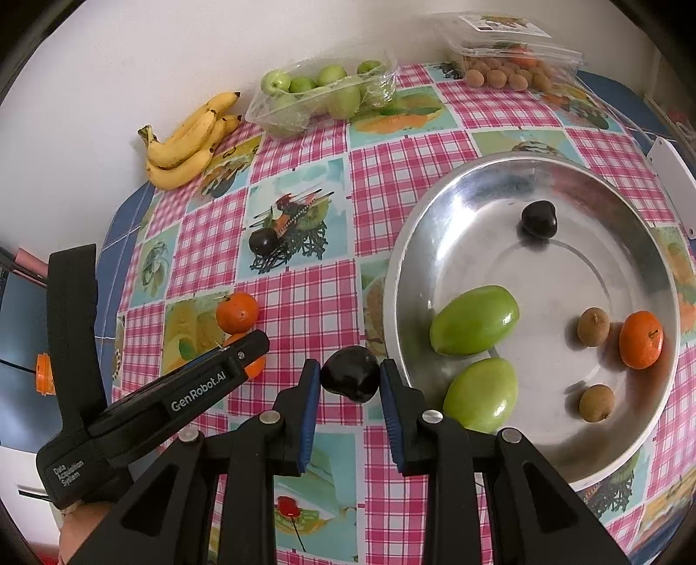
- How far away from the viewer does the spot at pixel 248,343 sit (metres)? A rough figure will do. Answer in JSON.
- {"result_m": 0.17}
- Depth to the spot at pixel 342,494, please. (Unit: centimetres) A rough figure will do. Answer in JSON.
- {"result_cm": 15}
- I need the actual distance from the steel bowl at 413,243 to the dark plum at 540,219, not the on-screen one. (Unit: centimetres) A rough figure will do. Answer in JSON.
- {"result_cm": 10}
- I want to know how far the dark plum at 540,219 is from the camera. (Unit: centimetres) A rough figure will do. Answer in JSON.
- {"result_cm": 14}
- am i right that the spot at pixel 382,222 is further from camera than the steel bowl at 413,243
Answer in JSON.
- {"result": true}
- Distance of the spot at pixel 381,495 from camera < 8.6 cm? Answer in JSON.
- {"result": false}
